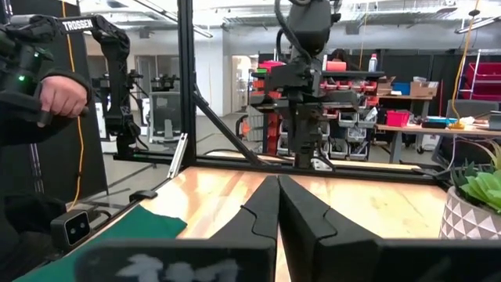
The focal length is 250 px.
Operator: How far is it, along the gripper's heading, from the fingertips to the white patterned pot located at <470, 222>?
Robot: 0.149m
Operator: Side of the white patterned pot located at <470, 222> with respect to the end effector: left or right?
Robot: Right
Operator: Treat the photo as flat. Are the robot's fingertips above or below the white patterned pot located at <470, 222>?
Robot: Above
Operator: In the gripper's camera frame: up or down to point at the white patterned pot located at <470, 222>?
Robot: Down
